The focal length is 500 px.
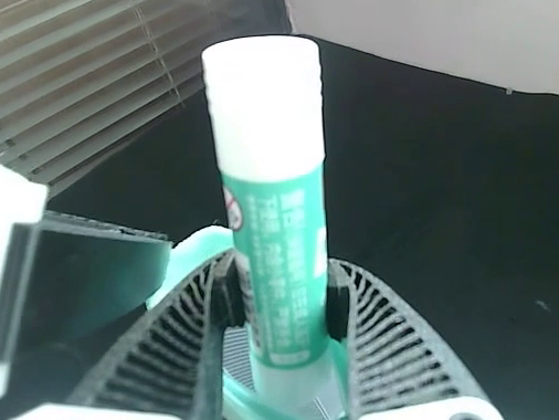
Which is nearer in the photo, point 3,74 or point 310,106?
point 310,106

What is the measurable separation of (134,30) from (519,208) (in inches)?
21.64

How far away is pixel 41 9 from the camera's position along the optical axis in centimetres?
60.6

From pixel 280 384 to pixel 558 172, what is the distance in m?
0.330

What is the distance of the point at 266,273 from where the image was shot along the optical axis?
4.37 inches

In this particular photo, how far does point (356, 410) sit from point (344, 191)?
350mm

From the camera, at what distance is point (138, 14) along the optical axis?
2.228 feet

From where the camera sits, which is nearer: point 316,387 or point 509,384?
point 316,387

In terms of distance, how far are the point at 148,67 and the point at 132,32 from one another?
5.3cm

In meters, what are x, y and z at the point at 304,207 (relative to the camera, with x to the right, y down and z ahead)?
(0.005, -0.001, 0.104)

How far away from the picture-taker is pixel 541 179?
1.232 feet

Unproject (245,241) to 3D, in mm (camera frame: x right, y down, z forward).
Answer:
(-7, 7, 109)

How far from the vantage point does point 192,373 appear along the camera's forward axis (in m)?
0.093

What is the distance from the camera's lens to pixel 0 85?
614 mm

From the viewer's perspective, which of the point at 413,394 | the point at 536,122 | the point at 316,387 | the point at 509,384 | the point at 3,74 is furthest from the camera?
the point at 3,74

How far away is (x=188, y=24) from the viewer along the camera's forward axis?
0.727 metres

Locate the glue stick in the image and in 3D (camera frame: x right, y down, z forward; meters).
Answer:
(271, 205), at (-0.002, -0.001, 0.102)

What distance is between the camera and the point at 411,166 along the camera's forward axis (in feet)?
1.388
